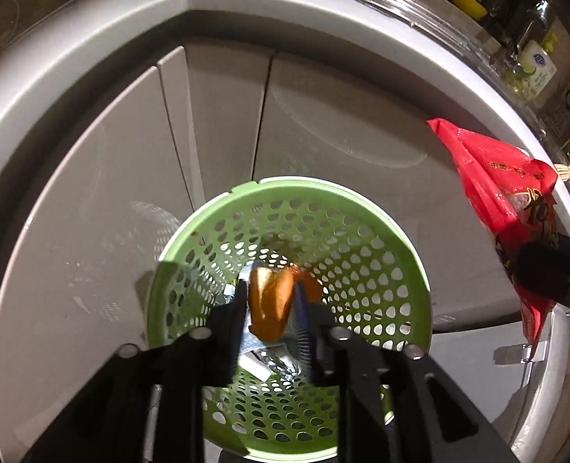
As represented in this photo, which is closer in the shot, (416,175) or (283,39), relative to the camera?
(283,39)

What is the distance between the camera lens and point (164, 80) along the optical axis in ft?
0.49

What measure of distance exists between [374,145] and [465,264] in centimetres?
27.7

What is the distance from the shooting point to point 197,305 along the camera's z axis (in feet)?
0.87

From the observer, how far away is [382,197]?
0.26 metres

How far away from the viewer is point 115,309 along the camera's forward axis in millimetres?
191

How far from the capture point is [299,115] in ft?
0.66

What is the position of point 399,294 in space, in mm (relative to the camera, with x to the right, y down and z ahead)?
(132, 71, 247)

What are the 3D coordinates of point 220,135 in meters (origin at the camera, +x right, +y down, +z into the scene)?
(-0.072, -0.110, 0.250)

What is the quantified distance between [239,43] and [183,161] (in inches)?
6.41

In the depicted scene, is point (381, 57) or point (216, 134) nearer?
point (381, 57)

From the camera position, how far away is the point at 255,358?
0.35m

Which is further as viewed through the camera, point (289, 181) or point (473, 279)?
point (473, 279)

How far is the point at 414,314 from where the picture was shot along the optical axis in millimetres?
219

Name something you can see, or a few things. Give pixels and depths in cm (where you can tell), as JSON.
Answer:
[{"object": "basket stand grey cabinet doors", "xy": [212, 126], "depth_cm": 24.0}, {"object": "green basket", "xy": [403, 251], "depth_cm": 23.2}, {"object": "orange peel", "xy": [269, 306]}]

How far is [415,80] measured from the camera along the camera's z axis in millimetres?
125

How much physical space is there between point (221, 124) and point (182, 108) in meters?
0.05

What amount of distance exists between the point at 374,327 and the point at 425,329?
0.287ft
